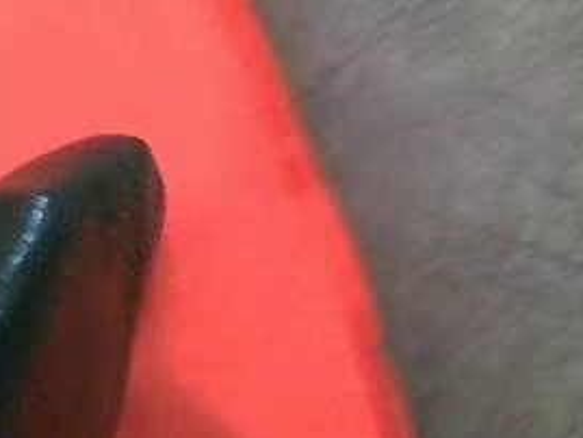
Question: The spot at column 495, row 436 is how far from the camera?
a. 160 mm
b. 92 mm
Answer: a

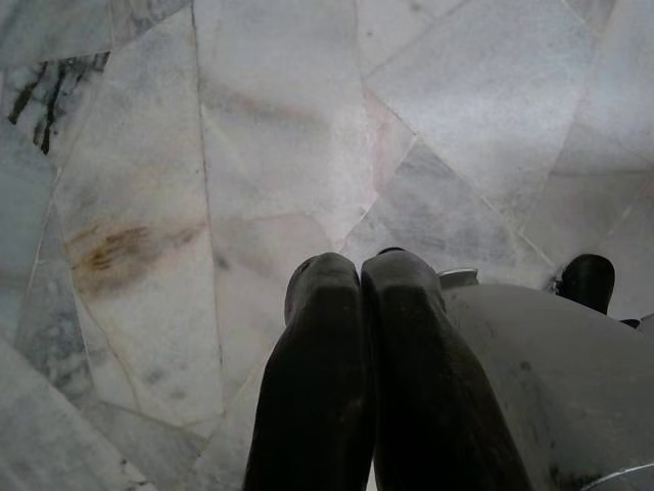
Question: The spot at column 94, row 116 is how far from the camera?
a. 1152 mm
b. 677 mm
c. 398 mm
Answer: b

